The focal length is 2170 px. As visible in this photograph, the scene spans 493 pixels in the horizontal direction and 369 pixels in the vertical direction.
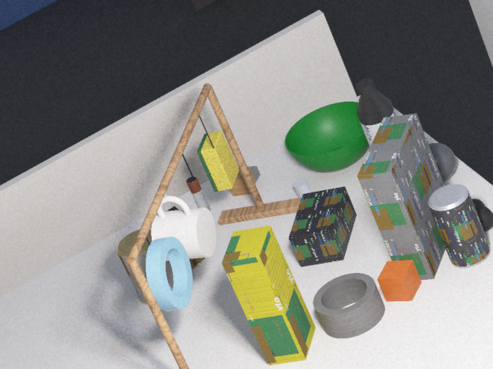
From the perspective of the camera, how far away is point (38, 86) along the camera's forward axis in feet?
20.720

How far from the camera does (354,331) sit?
3.369m

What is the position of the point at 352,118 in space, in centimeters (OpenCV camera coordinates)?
(18.8, -11.7, 385.1)

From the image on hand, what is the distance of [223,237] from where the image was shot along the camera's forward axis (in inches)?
147.67

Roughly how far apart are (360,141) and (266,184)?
205 millimetres

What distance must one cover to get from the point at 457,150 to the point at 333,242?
171.9 cm

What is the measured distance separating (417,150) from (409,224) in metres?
0.127

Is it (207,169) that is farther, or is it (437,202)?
(207,169)

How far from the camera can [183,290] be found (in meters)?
3.372

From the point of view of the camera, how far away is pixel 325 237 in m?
3.539

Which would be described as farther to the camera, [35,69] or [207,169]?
[35,69]

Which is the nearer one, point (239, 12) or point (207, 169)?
point (207, 169)

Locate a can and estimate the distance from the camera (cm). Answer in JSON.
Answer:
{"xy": [459, 225], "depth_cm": 336.9}

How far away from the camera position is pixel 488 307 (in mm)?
3310

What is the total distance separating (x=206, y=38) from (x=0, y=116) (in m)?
0.636

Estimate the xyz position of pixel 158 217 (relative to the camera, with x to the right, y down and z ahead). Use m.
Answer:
(-0.140, 0.053, 3.438)

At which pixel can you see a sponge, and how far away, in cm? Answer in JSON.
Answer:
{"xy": [218, 161], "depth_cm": 362.7}

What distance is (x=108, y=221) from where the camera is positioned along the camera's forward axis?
4056 mm

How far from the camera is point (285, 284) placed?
334.3 centimetres
